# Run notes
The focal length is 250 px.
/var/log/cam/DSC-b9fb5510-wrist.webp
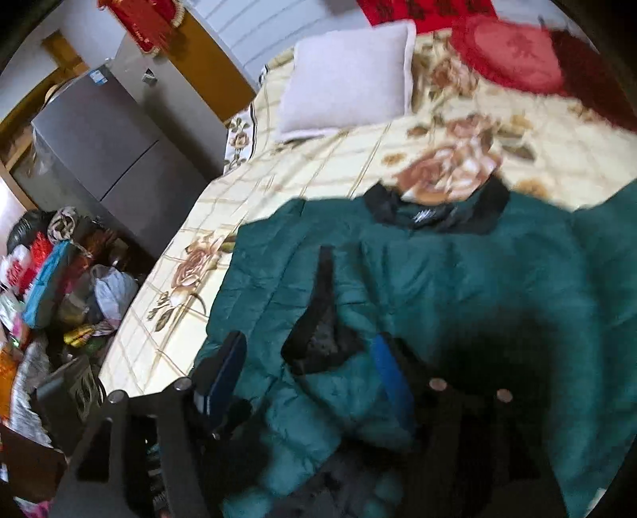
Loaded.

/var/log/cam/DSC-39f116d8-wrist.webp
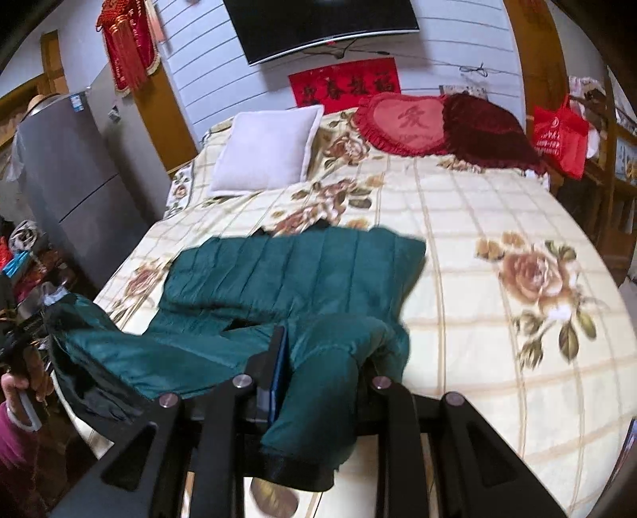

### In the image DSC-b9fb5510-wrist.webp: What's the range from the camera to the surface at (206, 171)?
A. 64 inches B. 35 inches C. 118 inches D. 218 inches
A

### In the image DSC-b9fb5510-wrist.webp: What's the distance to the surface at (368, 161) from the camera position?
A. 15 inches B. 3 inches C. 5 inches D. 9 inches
A

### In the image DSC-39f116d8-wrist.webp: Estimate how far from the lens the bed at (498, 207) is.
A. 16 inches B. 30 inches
A

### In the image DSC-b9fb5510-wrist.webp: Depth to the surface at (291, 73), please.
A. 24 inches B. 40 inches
A

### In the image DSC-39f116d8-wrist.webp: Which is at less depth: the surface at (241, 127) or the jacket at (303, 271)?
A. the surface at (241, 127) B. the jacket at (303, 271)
B

